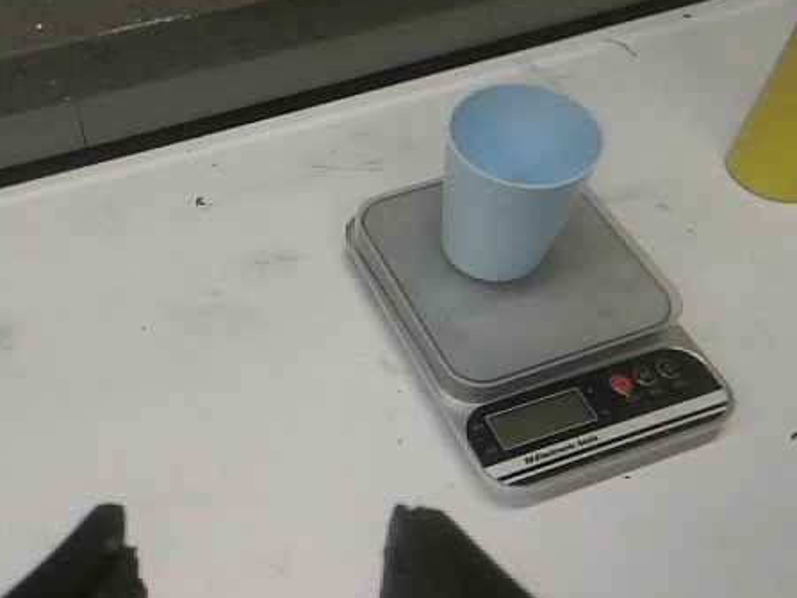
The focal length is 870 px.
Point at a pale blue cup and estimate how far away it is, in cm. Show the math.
Pixel: (525, 143)
Endpoints: (509, 279), (530, 86)
Size in pixels = √((530 − 509)² + (279 − 86)²) = 194 px
True size ≈ 9.9 cm
Depth = focal length × true size ÷ size in pixels = 870 × 9.9 ÷ 194 = 44.4 cm
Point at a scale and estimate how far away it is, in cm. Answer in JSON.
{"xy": [564, 375], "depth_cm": 46.4}
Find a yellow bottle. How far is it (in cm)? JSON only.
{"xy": [787, 147], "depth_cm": 54.1}
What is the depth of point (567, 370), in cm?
46.2
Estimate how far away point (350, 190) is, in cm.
58.0
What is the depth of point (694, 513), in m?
0.440
